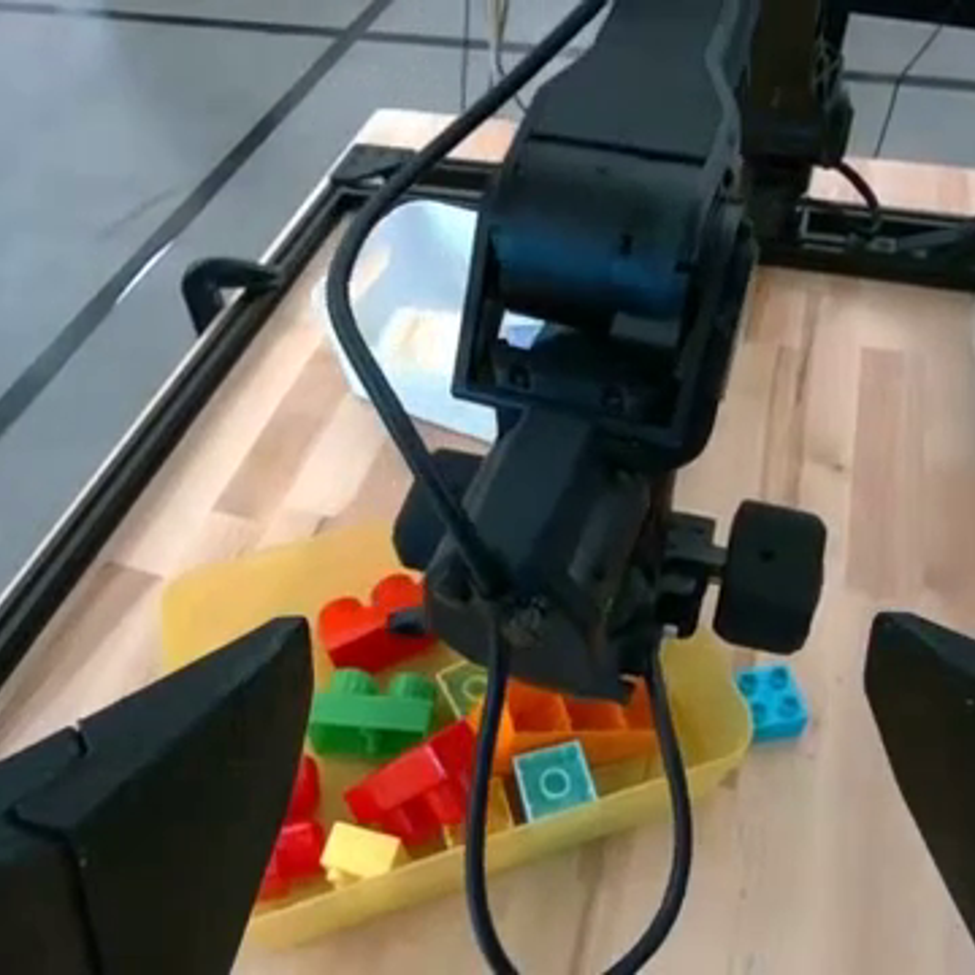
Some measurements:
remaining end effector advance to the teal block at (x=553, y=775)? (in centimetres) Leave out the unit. 23.6
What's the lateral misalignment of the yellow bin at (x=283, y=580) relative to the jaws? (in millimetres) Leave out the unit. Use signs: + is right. -140
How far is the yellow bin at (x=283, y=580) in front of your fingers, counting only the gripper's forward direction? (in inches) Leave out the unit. 13.4
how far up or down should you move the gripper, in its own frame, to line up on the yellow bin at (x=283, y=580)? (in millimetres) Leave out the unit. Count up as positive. -153
